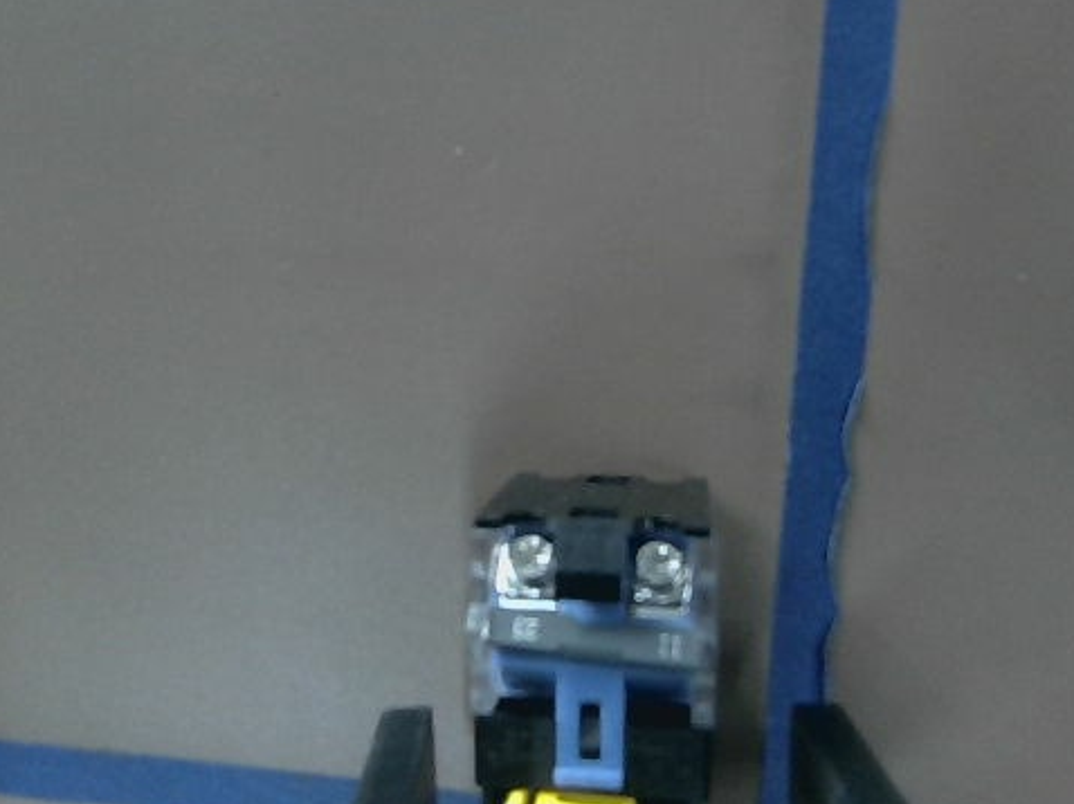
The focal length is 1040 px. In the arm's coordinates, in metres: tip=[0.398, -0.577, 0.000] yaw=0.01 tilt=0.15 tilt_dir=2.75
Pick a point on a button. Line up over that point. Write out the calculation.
Button: at (596, 632)
Where the gripper would land: (610, 763)
Gap right in the picture ≈ 0.001 m
Gap up in the picture ≈ 0.030 m
Picture right, in the arm's axes = (cos(yaw), sin(yaw)) = (cos(0.01), sin(0.01)) = (1.000, 0.010)
Picture up, in the arm's axes = (-sin(yaw), cos(yaw)) = (-0.010, 1.000)
Move = gap right * picture right + gap up * picture up = 0.001 * (1.000, 0.010) + 0.030 * (-0.010, 1.000) = (0.001, 0.030) m
Target = tip + move = (0.398, -0.577) + (0.001, 0.030) = (0.399, -0.547) m
Length of the move = sqrt(0.001^2 + 0.030^2) = 0.030 m
Lined up before the move (within 0.02 m)? 0.030 >= 0.02, so no
